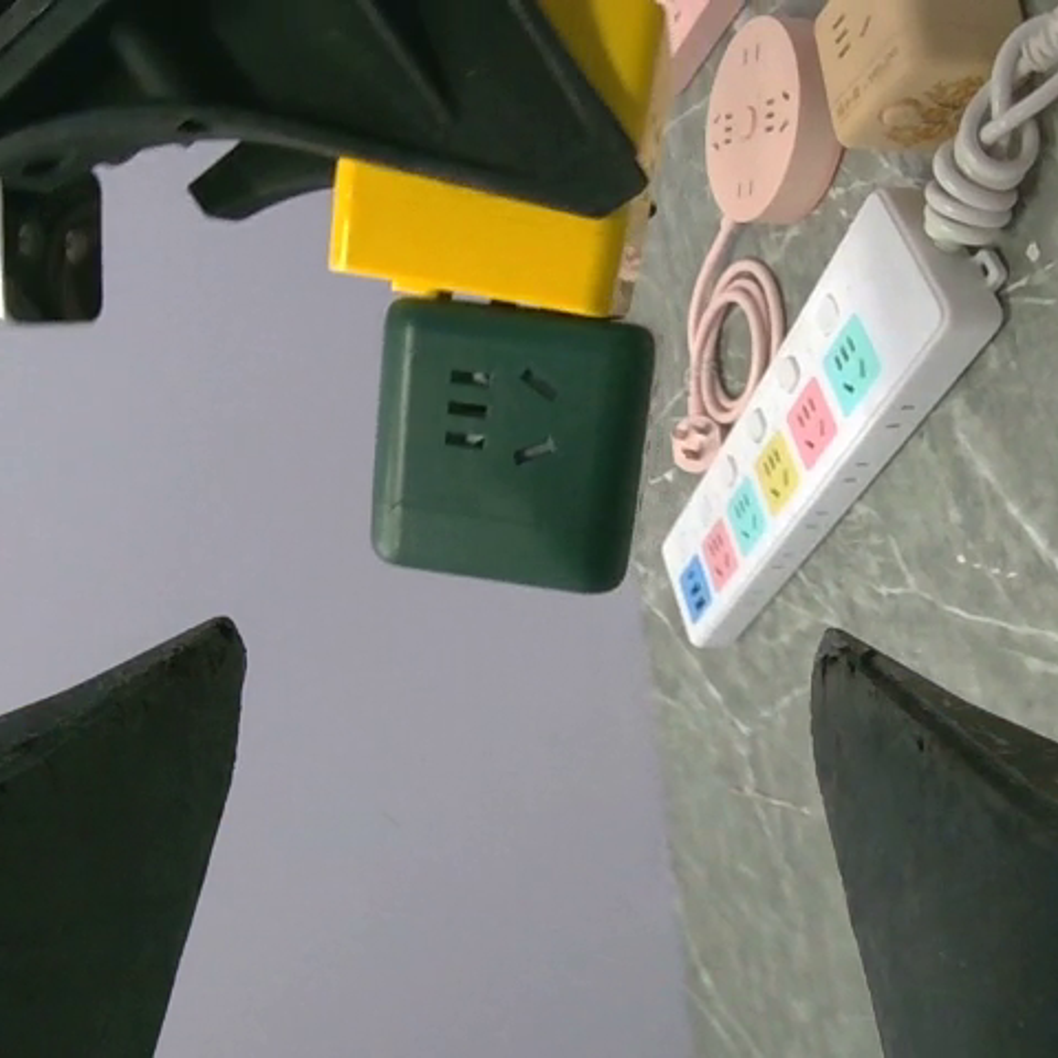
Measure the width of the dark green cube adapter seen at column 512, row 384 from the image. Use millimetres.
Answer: ~55 mm
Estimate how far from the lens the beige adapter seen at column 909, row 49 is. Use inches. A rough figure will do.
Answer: ~13 in
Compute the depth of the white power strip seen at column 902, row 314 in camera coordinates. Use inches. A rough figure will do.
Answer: ~15 in
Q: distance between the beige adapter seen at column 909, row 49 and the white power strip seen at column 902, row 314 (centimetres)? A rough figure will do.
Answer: ~10 cm
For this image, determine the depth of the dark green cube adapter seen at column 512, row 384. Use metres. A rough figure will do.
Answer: ~0.19 m
